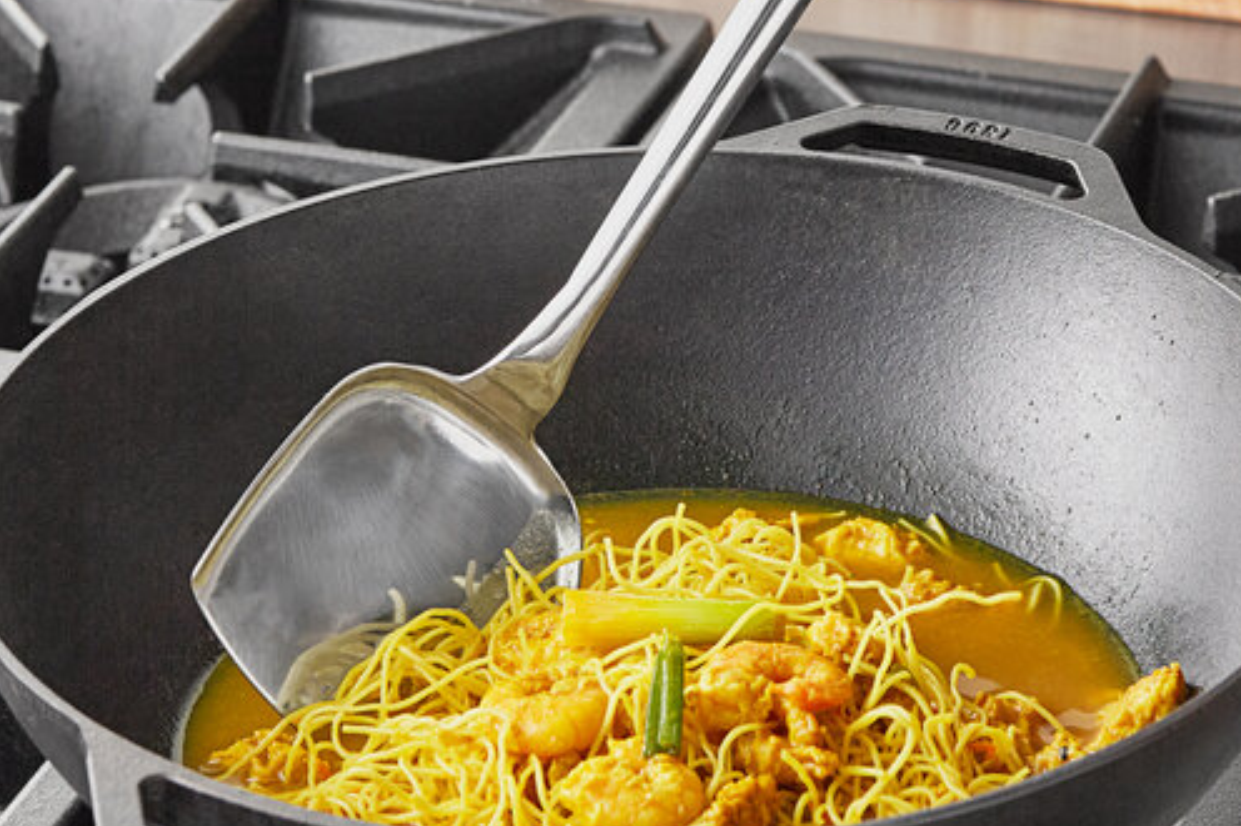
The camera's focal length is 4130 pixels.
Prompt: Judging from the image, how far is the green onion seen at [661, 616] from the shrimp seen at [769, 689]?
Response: 4.4 cm

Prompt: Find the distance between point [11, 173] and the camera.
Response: 132.6 cm

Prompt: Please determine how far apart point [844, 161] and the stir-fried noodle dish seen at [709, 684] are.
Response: 18.8 cm

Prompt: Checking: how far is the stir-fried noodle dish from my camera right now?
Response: 97.9 cm

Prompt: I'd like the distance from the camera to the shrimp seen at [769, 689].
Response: 98.6 cm

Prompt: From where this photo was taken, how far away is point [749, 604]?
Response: 102.8 cm

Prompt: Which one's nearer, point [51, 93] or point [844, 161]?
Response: point [844, 161]

